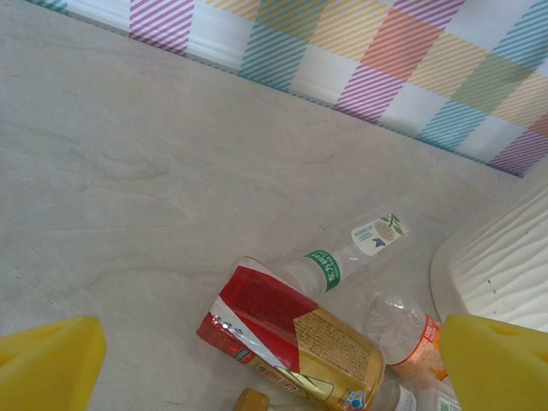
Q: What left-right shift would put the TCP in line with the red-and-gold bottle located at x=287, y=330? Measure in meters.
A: Should be 0.013 m right.
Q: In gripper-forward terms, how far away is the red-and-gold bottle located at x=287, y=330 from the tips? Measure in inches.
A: Still 4.4 in.
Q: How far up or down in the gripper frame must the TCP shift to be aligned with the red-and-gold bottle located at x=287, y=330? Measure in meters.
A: You'd move 0.115 m down.
